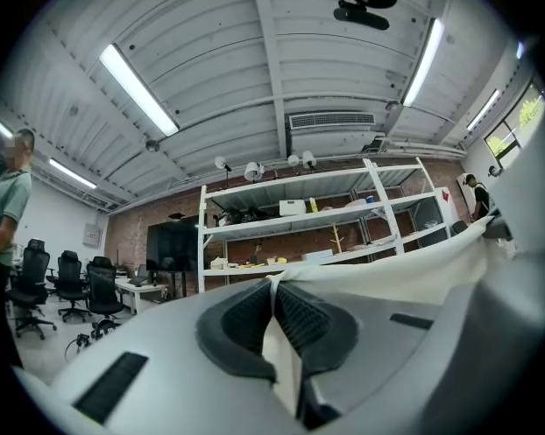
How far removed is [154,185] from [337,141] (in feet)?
12.28

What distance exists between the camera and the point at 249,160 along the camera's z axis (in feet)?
7.51

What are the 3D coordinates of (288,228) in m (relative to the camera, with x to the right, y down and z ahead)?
(0.205, 0.144, 1.652)

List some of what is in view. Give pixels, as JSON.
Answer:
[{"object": "cloth", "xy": [284, 342]}]

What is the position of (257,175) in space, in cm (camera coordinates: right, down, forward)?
(-17.8, -49.0, 148.2)

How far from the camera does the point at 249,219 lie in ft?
4.08

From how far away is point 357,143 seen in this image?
1.68 metres

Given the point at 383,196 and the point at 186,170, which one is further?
the point at 186,170

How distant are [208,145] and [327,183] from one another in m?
1.86

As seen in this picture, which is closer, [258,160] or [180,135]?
[180,135]

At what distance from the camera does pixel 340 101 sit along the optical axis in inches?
51.55

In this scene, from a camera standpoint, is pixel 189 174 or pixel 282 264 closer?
pixel 282 264

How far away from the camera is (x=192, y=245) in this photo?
144.9cm

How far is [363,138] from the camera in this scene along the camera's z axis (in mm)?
1572

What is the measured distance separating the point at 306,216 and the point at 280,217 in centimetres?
25.1

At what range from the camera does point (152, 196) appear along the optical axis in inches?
86.07

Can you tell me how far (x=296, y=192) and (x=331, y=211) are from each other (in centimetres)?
58.1

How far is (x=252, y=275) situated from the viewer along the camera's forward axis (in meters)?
1.69
